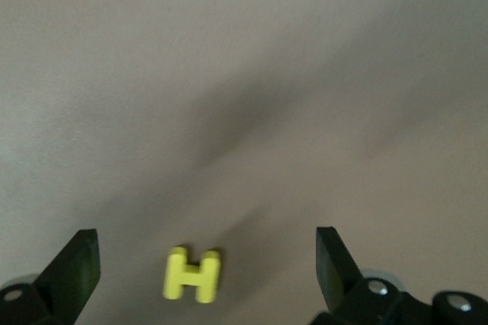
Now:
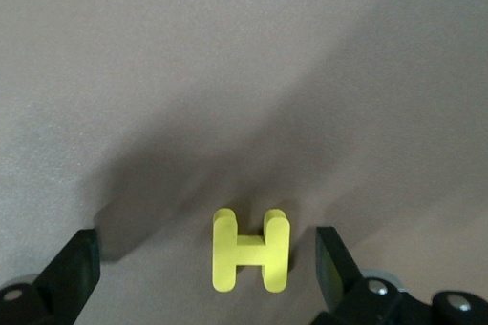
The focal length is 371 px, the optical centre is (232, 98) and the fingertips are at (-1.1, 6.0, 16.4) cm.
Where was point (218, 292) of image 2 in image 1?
[167, 298]
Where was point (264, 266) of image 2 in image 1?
[199, 286]
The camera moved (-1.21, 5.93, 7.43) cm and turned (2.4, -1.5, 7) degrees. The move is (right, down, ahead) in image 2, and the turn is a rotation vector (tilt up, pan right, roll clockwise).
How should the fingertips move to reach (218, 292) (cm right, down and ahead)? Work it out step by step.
In image 1: (167, 298)
Lens distortion: small
Without the rotation = (167, 298) rotated by (-2.4, 1.5, -7) degrees = (202, 324)
Disparity in y = 324 − 292 = 32 px
Pixels from centre = 324 − 98 = 226 px
Depth = (focal length × move down − pixels from centre × move ahead) ÷ disparity = (371 × 5.93 − 226 × 7.43) ÷ 32 = (2200.03 − 1679.18) ÷ 32 = 520.85 ÷ 32 = 16.3 cm
Right of the camera = (x − centre x) × depth ÷ focal length = (218 − 232) × 16.3 ÷ 371 = -0.6 cm
Down from the camera = (y − centre y) × depth ÷ focal length = (292 − 98) × 16.3 ÷ 371 = 8.5 cm
From the fingertips = (right, down, depth) − fingertips = (-0.6, 8.5, 16.3) − (-1.1, 6.0, 16.4) = (0.5, 2.5, -0.1) cm
Between the fingers? no
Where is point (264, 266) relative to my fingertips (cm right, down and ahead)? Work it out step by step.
In image 1: (199, 286)
Lens distortion: small
Without the rotation = (199, 286) rotated by (-2.4, 1.5, -7) degrees = (233, 308)
Disparity in y = 308 − 266 = 42 px
Pixels from centre = 308 − 98 = 210 px
Depth = (focal length × move down − pixels from centre × move ahead) ÷ disparity = (371 × 5.93 − 210 × 7.43) ÷ 42 = (2200.03 − 1560.3) ÷ 42 = 639.73 ÷ 42 = 15.2 cm
Right of the camera = (x − centre x) × depth ÷ focal length = (264 − 232) × 15.2 ÷ 371 = 1.3 cm
Down from the camera = (y − centre y) × depth ÷ focal length = (266 − 98) × 15.2 ÷ 371 = 6.9 cm
From the fingertips = (right, down, depth) − fingertips = (1.3, 6.9, 15.2) − (-1.1, 6.0, 16.4) = (2.4, 0.9, -1.2) cm
Between the fingers? maybe
